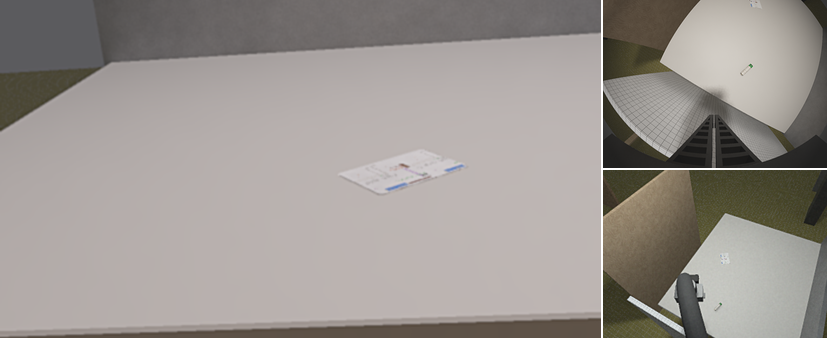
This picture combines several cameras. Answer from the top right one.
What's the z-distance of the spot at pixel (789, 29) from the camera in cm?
26.5 centimetres

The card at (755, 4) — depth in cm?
25.5 centimetres

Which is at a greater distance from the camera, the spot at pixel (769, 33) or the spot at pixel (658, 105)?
the spot at pixel (769, 33)

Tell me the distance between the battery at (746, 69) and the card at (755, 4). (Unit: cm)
31.2 centimetres

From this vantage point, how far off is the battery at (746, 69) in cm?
29.5 centimetres

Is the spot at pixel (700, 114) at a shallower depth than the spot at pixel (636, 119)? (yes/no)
no

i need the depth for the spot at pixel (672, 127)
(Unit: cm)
16.1 centimetres

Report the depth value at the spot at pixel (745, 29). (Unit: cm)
28.2 centimetres

